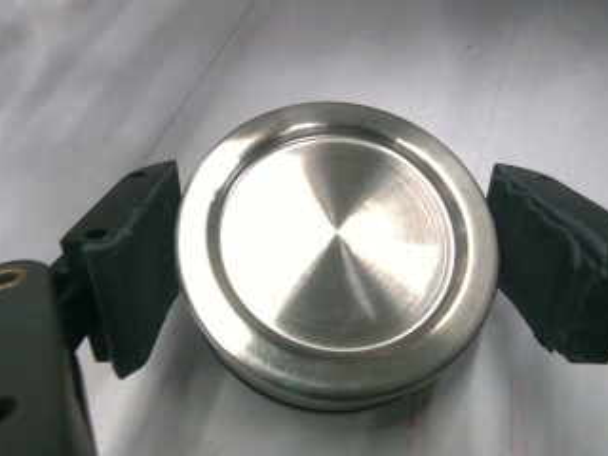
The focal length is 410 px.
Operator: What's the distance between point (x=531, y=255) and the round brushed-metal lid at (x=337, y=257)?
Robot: Approximately 4.1 cm.
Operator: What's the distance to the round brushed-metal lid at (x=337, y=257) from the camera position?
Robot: That's 8.3 cm.
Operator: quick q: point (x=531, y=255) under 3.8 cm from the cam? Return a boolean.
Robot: false
